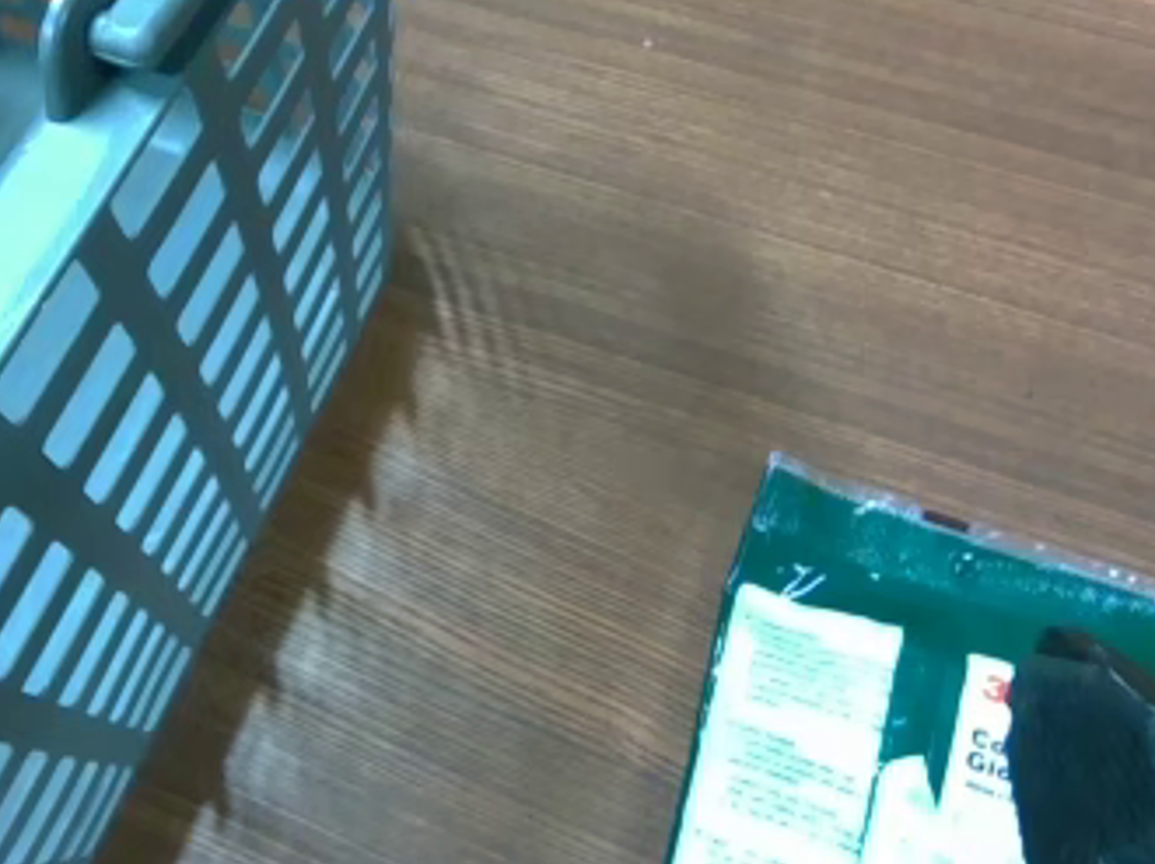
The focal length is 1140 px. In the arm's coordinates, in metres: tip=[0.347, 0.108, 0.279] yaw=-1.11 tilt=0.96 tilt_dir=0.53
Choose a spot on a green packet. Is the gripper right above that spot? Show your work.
Green packet: at (887, 610)
Spot straight below the gripper: (501, 862)
Gap right in the image: about 0.126 m
Gap up in the image: about 0.071 m
Image right, in the arm's axes = (cos(yaw), sin(yaw)) = (cos(-1.11), sin(-1.11)) = (0.445, -0.896)
Image up, in the arm's axes = (-sin(yaw), cos(yaw)) = (0.896, 0.445)
Move = gap right * image right + gap up * image up = 0.126 * (0.445, -0.896) + 0.071 * (0.896, 0.445) = (0.120, -0.081) m
Target = tip + move = (0.347, 0.108) + (0.120, -0.081) = (0.467, 0.027) m
Length of the move = sqrt(0.120^2 + (-0.081)^2) = 0.145 m
Lined up (within 0.02 m)? 0.145 >= 0.02, so no
